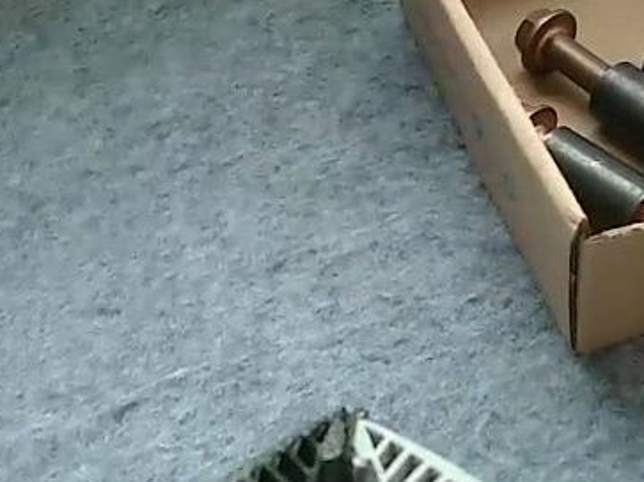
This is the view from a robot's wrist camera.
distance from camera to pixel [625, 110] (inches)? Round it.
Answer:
~9 inches.
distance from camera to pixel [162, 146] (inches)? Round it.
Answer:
~11 inches.
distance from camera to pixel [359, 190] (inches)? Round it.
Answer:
~10 inches.
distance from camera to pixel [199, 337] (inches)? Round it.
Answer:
~9 inches.
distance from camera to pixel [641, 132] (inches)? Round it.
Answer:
~9 inches.
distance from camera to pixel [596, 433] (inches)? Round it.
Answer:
~7 inches.
